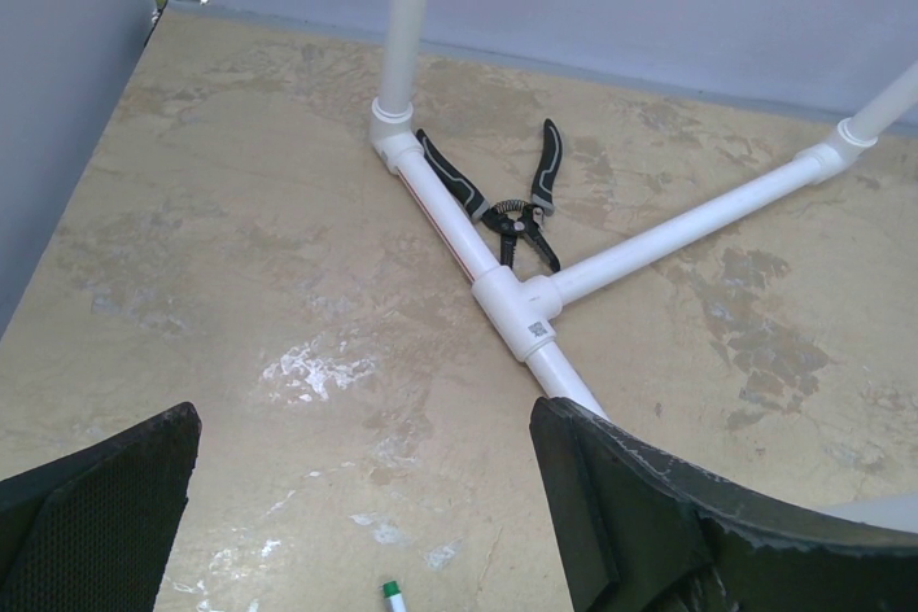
The green-tipped marker closer than 50 centimeters to the fingertips? Yes.
